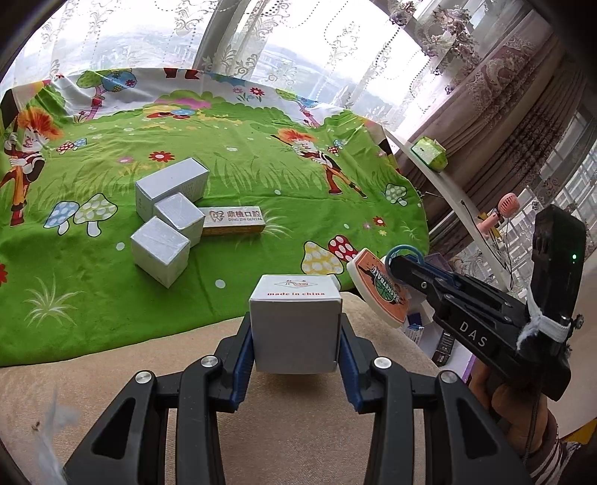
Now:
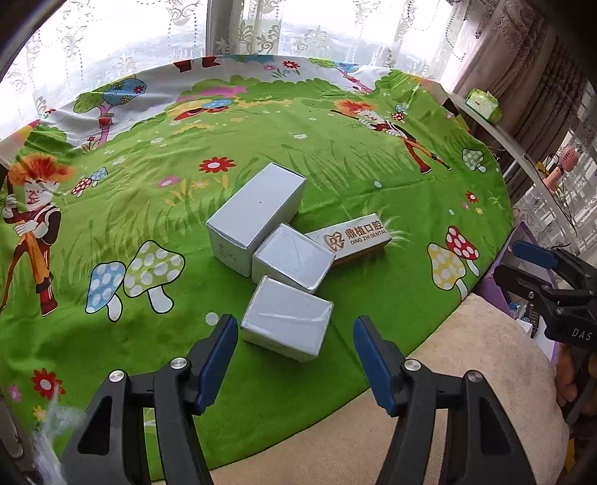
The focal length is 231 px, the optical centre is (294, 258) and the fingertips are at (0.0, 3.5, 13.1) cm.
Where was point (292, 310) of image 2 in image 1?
[162, 236]
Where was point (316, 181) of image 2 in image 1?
[227, 180]
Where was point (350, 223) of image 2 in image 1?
[234, 208]
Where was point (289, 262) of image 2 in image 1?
[173, 212]
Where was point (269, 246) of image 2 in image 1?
[165, 201]
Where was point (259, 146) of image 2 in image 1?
[197, 150]
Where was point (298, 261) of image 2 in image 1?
[178, 213]
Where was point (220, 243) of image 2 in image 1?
[139, 197]
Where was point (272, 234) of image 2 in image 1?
[170, 196]
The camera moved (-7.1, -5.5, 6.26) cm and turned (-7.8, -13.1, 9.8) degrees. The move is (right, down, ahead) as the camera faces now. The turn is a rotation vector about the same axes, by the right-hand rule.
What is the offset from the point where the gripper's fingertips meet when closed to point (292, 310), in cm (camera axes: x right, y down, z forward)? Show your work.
Same point in image 1: (162, 236)
Lens distortion: significant, but it mostly cancels in the depth
With the camera's turn undone = (162, 236) rotated by (7.8, 13.1, -9.8) degrees = (219, 224)
Shift in y = 224 − 310 = -86 px
Pixels from centre = 224 − 258 = -34 px
Depth = (focal length × move down − pixels from centre × move ahead) / shift = (231 × (-5.5) − (-34) × 6.26) / (-86) = (-1270.5 − (-212.84)) / (-86) = -1057.66 / (-86) = 12.3 cm
Right of the camera = (x − centre x) × depth / focal length = (292 − 294) × 12.3 / 231 = -0.1 cm
Down from the camera = (y − centre y) × depth / focal length = (310 − 258) × 12.3 / 231 = 2.8 cm
From the fingertips = (right, down, depth) − fingertips = (-0.1, 2.8, 12.3) − (0.0, 3.5, 13.1) = (-0.1, -0.7, -0.8) cm
Between the fingers? yes
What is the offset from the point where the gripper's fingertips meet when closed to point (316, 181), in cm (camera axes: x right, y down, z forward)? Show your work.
Same point in image 1: (227, 180)
Lens distortion: too large to triangulate
Depth ≈ 24.1 cm
Right of the camera ≈ 2.5 cm
Down from the camera ≈ -8.4 cm
From the fingertips = (right, down, depth) − fingertips = (2.5, -8.4, 24.1) − (0.0, 3.5, 13.1) = (2.5, -11.9, 11.0) cm
Between the fingers? no
